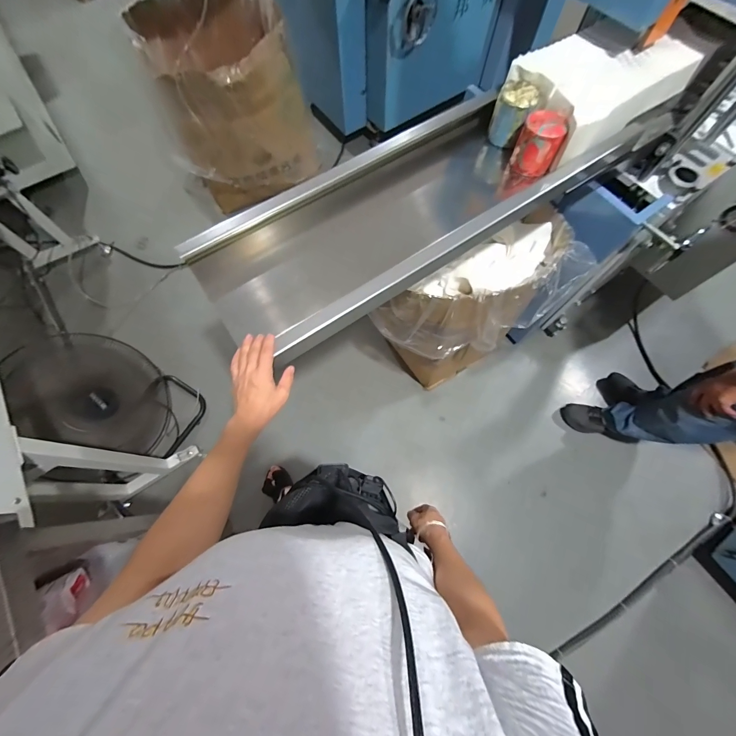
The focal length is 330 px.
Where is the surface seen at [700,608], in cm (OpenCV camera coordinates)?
(113.8, 82.4, 112.2)

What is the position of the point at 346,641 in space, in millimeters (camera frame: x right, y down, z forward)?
(-14, 178, 213)

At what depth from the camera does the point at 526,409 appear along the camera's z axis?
4.599 feet

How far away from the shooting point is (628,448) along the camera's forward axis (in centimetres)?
131.2

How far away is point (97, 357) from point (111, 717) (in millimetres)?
1738

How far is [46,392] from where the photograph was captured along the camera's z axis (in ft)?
3.38

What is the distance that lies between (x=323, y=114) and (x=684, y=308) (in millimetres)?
2111

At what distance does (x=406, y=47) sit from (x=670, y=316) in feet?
5.68

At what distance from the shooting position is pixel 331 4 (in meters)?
1.39

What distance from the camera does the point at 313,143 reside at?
166.2 centimetres

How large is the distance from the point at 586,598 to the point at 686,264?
4.095ft

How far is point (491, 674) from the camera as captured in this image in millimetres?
254

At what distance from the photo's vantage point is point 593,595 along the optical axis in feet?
3.79

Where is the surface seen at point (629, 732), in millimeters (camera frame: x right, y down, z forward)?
(815, 1134, 1020)

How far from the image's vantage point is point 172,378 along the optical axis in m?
1.52

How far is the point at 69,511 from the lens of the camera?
3.375 ft

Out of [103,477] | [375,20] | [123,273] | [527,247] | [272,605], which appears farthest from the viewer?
[123,273]

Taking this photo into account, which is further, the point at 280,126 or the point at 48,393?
the point at 280,126

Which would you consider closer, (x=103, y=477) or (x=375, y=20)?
(x=103, y=477)

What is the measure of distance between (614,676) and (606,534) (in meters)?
0.43

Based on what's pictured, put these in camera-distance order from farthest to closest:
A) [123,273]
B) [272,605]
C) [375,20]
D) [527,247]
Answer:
1. [123,273]
2. [375,20]
3. [527,247]
4. [272,605]

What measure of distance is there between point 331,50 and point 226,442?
1945mm
